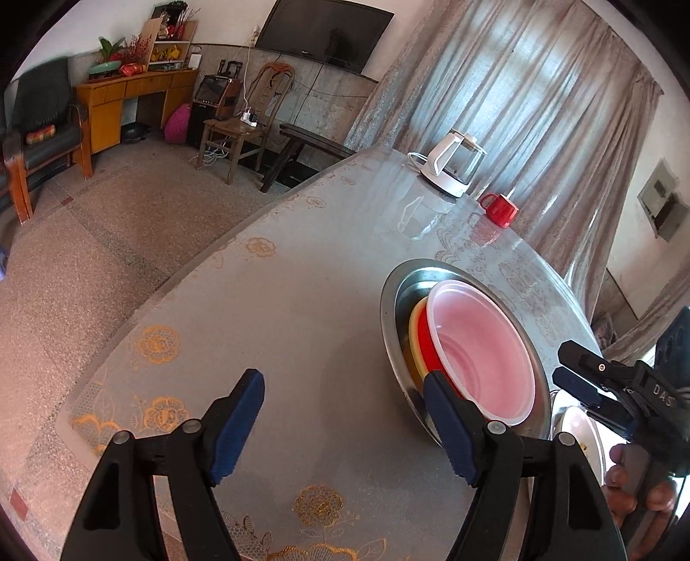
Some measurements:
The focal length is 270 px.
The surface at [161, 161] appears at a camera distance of 1551 millimetres.
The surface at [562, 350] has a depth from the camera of 142 millimetres.
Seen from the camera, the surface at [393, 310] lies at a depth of 148 millimetres.
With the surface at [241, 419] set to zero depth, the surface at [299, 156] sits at 1806 millimetres.
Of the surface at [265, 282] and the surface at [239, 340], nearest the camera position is the surface at [239, 340].
